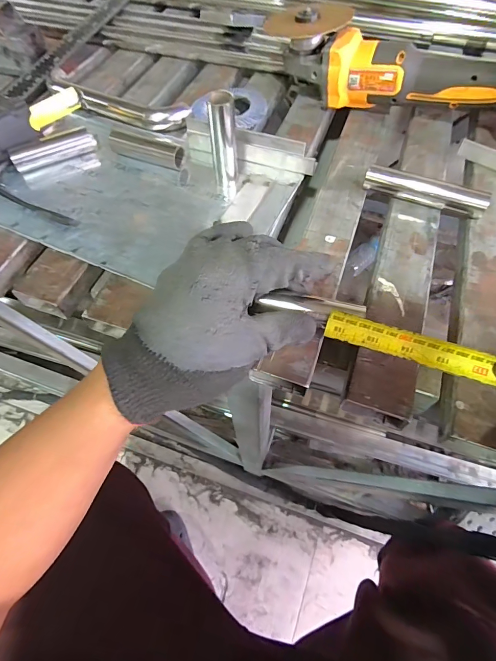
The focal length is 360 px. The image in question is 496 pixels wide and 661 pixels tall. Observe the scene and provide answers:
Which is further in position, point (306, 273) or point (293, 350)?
point (293, 350)

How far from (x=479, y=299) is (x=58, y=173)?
1.476 ft

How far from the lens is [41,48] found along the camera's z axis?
51.3cm

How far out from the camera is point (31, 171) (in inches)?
15.88

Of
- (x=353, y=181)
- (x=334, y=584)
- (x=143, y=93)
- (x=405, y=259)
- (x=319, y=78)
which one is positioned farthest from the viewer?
(x=334, y=584)

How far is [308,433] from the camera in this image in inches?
36.66

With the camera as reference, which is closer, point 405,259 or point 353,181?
point 405,259

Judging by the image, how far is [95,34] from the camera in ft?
1.767

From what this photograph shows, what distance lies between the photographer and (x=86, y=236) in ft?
1.163

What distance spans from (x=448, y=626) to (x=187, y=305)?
44.9 centimetres

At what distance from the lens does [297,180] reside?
0.387 m

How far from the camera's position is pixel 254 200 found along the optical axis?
37.2 cm

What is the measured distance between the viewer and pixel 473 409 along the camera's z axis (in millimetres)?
263

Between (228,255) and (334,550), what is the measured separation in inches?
37.75

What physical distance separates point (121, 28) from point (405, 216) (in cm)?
52.6

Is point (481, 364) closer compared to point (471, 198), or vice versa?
point (481, 364)

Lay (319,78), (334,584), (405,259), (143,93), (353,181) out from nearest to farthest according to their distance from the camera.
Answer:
1. (405,259)
2. (353,181)
3. (319,78)
4. (143,93)
5. (334,584)

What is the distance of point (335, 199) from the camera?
0.377 meters

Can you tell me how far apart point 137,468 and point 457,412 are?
1006 mm

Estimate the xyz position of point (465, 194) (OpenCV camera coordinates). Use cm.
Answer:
(21.2, -13.2, 34.9)

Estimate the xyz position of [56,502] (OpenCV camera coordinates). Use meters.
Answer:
(-0.138, 0.124, 0.264)

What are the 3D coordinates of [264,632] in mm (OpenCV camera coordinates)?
(41, 715, 865)

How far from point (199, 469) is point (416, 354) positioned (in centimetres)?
92.1
